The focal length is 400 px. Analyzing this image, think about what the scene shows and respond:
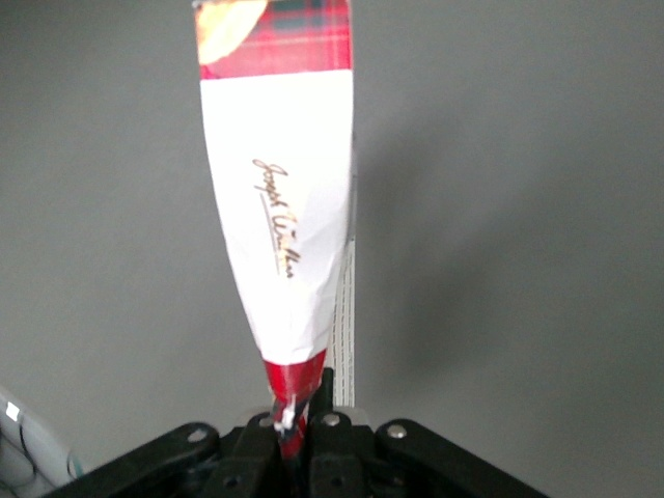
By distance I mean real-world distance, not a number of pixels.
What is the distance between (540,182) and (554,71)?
0.10m

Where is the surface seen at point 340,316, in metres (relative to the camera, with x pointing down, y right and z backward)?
(0.059, 0.005, -0.380)

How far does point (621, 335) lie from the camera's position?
1.289 feet

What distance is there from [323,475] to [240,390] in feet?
1.16

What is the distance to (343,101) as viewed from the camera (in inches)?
4.15

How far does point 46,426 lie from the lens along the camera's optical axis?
0.43 meters

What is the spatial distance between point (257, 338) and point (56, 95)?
37.4cm

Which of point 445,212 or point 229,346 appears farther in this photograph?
point 229,346

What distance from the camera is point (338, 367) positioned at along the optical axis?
15.21 inches

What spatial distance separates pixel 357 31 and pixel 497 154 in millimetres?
163

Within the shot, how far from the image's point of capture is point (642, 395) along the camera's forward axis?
40.5 centimetres

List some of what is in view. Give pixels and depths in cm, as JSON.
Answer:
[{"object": "box", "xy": [277, 197], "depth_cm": 10.7}]

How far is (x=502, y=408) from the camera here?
1.348 feet

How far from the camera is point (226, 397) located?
16.34 inches

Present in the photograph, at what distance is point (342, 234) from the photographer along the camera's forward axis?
0.374 ft

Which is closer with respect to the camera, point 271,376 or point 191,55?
point 271,376

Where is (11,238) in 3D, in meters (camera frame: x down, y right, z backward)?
(-0.016, -0.312, -0.386)

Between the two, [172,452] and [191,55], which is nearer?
[172,452]
